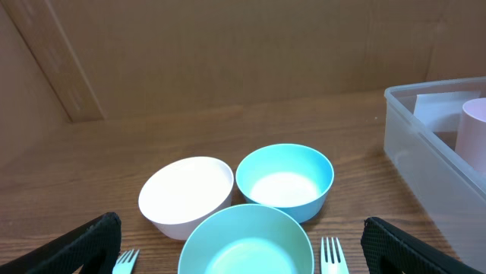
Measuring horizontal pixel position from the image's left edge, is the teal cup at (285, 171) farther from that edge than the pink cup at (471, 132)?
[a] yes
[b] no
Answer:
[b]
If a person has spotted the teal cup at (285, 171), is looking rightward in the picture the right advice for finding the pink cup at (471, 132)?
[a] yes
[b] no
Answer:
[a]
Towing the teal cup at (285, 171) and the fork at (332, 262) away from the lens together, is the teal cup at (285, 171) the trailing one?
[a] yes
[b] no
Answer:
[b]
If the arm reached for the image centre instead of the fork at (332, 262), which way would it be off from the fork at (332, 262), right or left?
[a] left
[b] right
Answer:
[a]
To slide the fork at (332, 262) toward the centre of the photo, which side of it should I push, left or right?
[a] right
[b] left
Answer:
[a]
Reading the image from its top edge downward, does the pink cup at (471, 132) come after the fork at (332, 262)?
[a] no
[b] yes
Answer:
[a]
